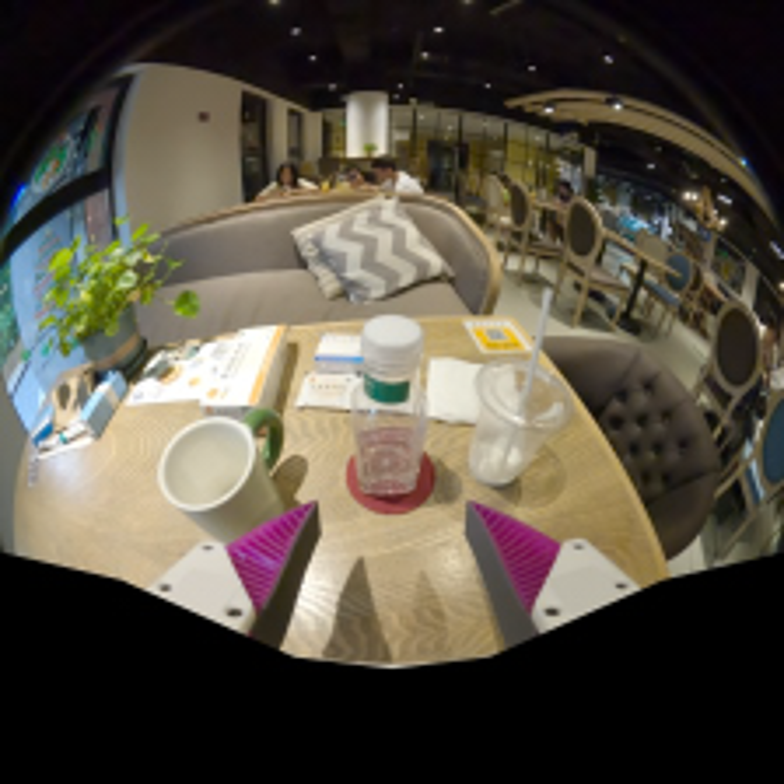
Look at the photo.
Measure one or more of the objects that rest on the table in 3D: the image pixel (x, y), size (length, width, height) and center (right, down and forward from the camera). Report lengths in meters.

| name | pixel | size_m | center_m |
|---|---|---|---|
| clear plastic cup | [505, 439] | [0.081, 0.068, 0.109] | [0.108, 0.039, 0.270] |

